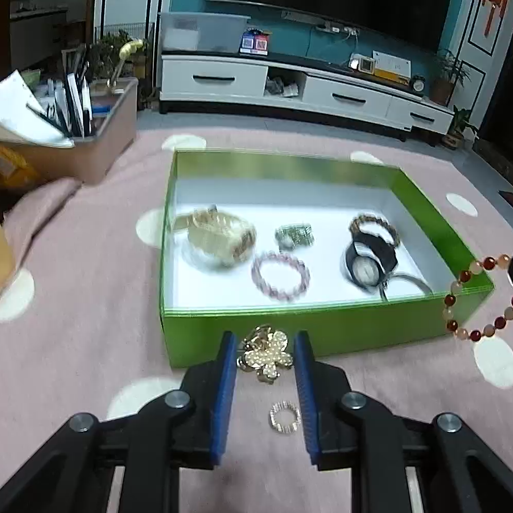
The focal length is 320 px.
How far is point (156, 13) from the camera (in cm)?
143.4
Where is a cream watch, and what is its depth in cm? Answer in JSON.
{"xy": [222, 236], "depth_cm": 26.9}
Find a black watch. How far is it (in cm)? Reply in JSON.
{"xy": [371, 259], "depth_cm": 28.8}
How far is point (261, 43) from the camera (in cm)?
154.2
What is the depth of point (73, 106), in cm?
33.0
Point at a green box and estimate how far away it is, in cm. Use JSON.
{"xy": [336, 326], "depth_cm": 20.5}
